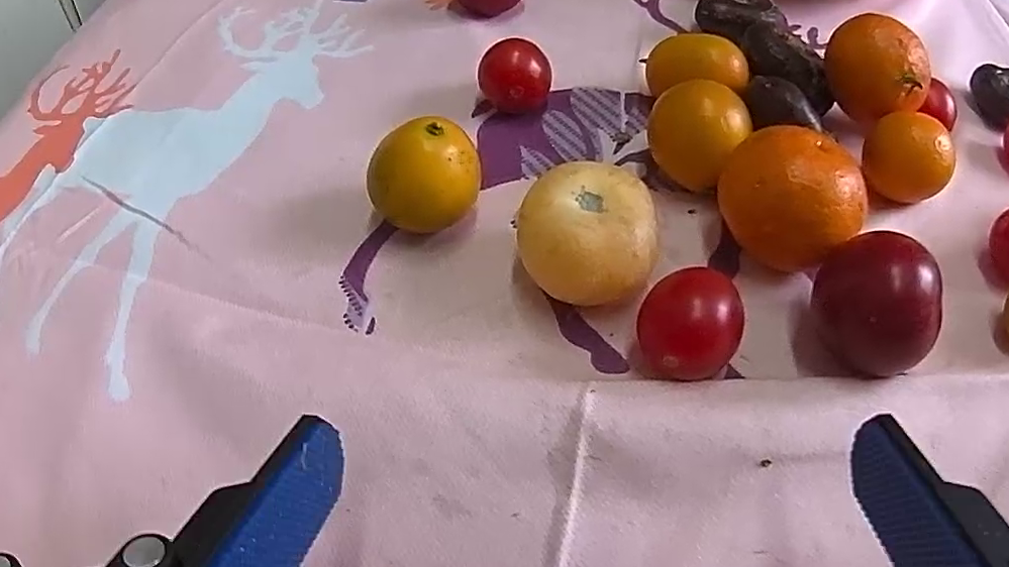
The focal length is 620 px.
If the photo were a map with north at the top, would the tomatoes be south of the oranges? yes
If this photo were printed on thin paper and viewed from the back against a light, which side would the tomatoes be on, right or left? left
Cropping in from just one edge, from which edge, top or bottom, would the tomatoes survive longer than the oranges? top
